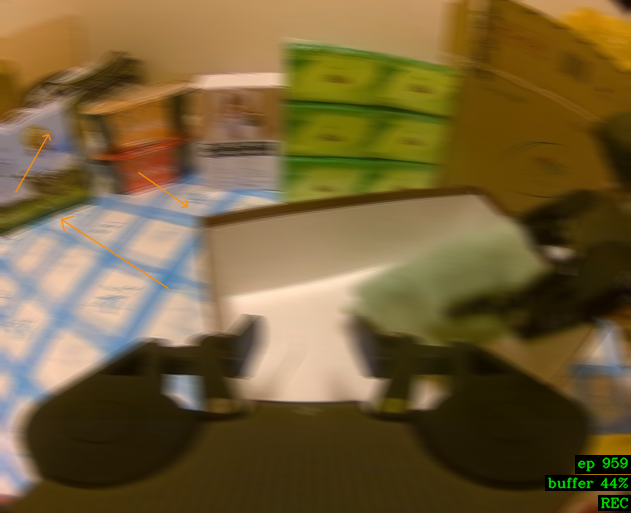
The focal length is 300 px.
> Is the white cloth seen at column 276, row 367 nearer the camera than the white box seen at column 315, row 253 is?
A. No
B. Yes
B
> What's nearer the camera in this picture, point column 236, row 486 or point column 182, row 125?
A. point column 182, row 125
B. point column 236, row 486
B
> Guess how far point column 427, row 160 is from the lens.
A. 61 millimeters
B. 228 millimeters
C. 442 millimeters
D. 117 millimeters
C
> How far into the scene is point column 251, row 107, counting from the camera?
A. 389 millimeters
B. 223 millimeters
A
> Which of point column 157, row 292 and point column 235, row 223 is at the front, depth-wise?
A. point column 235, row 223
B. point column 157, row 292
A
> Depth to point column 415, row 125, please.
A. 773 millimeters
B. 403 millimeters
B
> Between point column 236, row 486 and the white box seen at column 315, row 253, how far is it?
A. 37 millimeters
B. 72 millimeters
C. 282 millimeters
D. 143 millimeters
C
